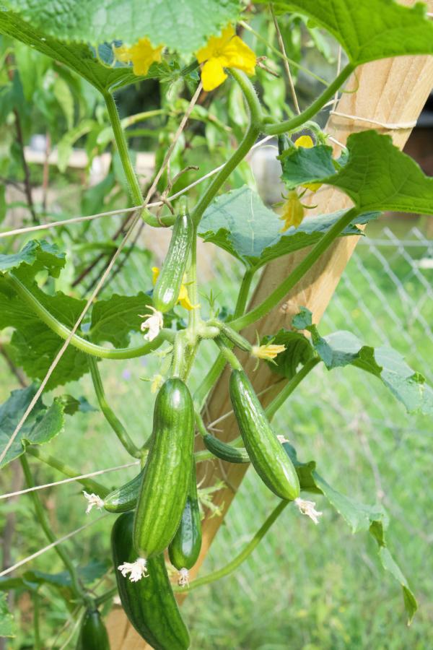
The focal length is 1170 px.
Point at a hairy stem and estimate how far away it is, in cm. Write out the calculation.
Position in the image: (76, 338)
Edge pixels: (7, 280), (147, 354)
Size in pixels = √((147 - 7)² + (354 - 280)²) = 158 px
Real size ≈ 10.3 cm
Distance = focal length · real size / size in pixels = 1170 · 10.3 / 158 = 76.3 cm
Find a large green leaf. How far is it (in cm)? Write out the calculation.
Position in the image: (355, 521)
Edge pixels: (289, 443), (417, 607)
Size in pixels = √((417 - 289)² + (607 - 443)²) = 208 px
Real size ≈ 14.8 cm
Distance = focal length · real size / size in pixels = 1170 · 14.8 / 208 = 83.2 cm
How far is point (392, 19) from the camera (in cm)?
60.4
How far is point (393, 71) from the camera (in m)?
0.80
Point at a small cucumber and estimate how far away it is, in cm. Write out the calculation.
Position in the image: (165, 470)
Edge pixels: (151, 557), (180, 379)
Size in pixels = √((180 - 151)² + (557 - 379)²) = 180 px
Real size ≈ 10.0 cm
Distance = focal length · real size / size in pixels = 1170 · 10.0 / 180 = 65.0 cm
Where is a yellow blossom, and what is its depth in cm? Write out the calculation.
Position in the image: (224, 58)
Edge pixels: (201, 77), (243, 42)
Size in pixels = √((243 - 201)² + (77 - 42)²) = 55 px
Real size ≈ 3.0 cm
Distance = focal length · real size / size in pixels = 1170 · 3.0 / 55 = 63.8 cm
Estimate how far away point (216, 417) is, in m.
0.87
